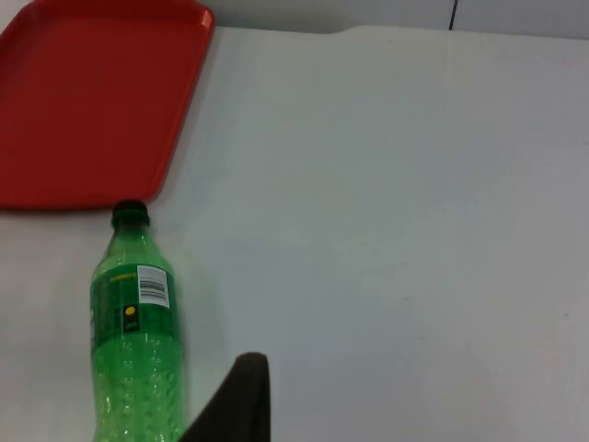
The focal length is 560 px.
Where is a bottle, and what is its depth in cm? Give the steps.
Pixel: (133, 313)
Edges: (91, 323), (177, 320)
Size in pixels = √((177 - 91)² + (323 - 320)²) = 86 px
True size ≈ 5.8 cm
Distance = focal length · true size / size in pixels = 560 · 5.8 / 86 = 37.8 cm
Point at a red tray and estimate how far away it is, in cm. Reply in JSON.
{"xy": [98, 74], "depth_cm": 64.8}
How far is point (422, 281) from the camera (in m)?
0.47
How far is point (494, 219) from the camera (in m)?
0.51
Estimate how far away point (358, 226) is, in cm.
50.3
